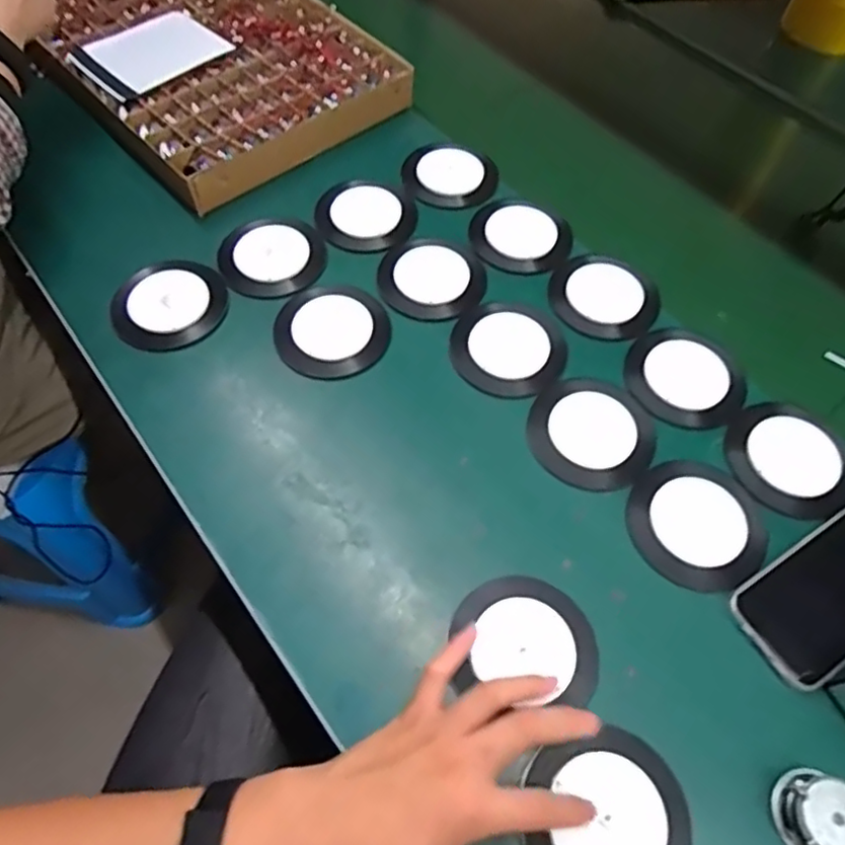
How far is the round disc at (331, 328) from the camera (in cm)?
55.2
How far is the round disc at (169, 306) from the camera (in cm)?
56.0
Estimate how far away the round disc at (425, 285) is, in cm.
58.3
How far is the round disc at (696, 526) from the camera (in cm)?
46.7
